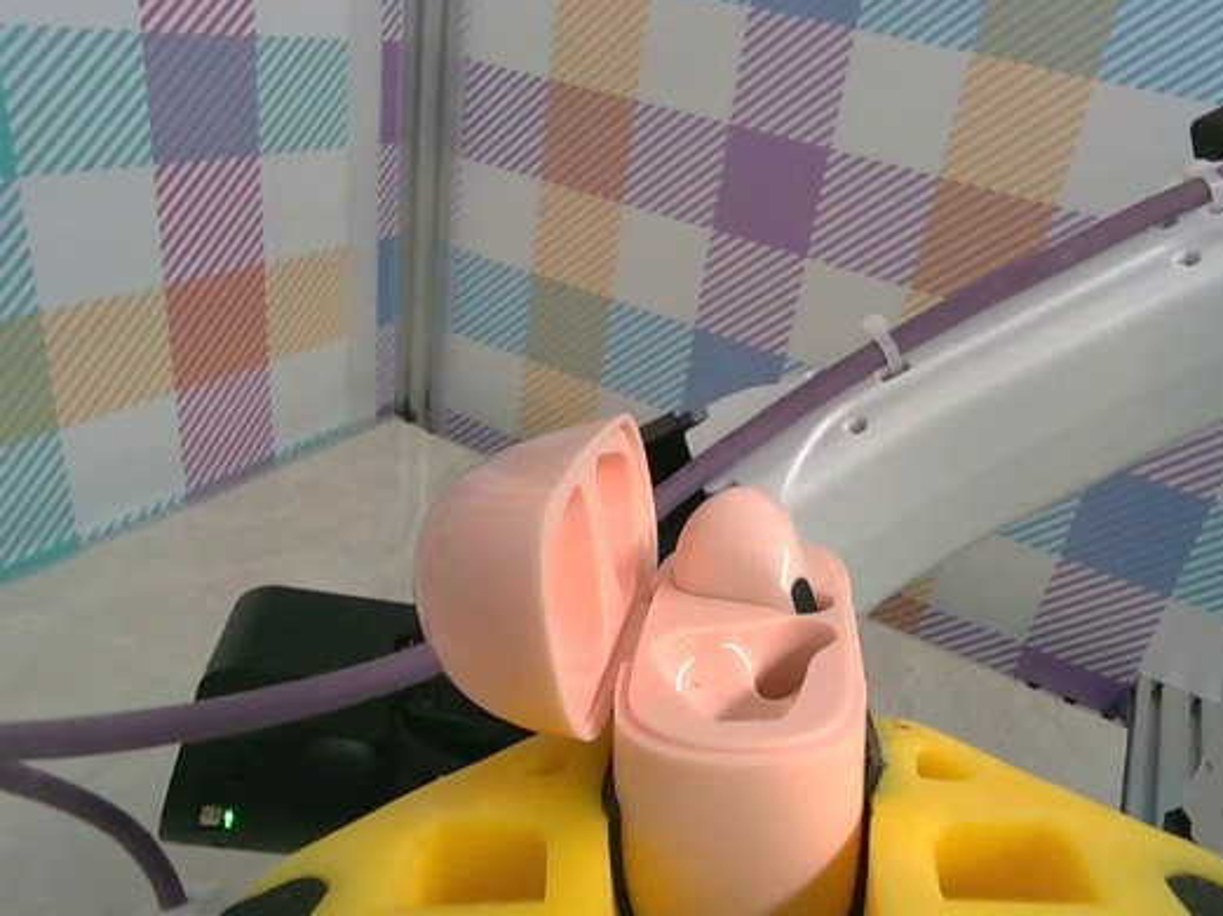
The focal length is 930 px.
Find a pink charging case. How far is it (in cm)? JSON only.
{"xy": [733, 792], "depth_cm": 6.4}
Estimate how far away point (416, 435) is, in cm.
88.5
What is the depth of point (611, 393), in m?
0.881
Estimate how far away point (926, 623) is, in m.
0.811
